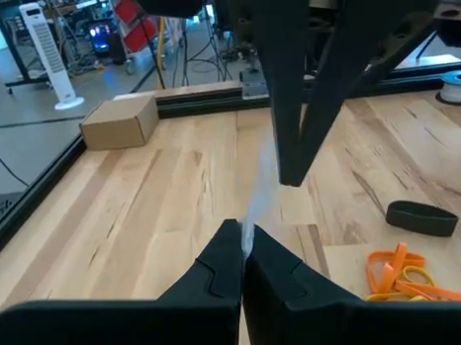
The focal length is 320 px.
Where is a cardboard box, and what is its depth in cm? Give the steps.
Location: (118, 125)
Edges: (81, 130), (157, 117)
Apparent size = √((157 - 81)² + (130 - 117)²) = 77 px
True size ≈ 13.5 cm
Depth = focal length × true size / apparent size = 320 × 13.5 / 77 = 56.1 cm
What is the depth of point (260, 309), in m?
0.076
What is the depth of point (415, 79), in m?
0.551
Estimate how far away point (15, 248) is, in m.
0.374
